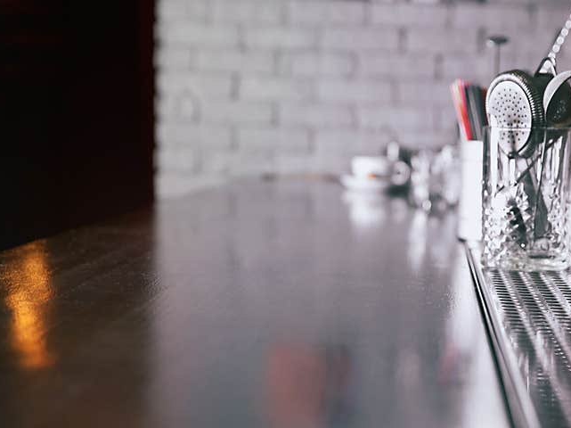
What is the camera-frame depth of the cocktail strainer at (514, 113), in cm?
126.5
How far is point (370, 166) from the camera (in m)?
2.86
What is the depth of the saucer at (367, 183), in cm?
285.0
